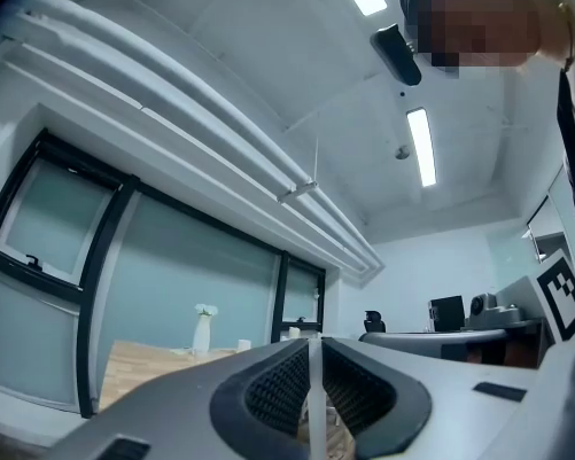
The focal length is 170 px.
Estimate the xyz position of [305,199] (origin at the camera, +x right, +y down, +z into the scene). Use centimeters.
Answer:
(16.7, -29.0, 158.8)

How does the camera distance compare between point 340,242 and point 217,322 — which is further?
point 340,242

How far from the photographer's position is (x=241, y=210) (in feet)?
4.775

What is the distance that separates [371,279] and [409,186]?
1.880 m

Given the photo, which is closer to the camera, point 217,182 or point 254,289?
point 217,182

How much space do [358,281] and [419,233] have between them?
1.481m

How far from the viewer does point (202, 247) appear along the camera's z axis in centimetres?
146.6

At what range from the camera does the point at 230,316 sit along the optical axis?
1.460 m

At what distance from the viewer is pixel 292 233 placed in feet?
6.112

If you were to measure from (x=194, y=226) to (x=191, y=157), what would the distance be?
57.7 centimetres

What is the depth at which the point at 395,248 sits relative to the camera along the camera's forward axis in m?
2.857

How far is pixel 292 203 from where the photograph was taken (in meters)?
1.570

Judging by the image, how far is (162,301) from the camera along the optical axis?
3.623 feet

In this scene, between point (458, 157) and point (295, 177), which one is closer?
point (295, 177)

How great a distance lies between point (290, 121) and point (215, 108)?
1476 mm

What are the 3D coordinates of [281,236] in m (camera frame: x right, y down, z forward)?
(-0.059, 0.069, 1.745)

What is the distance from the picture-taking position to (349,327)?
230.3 centimetres
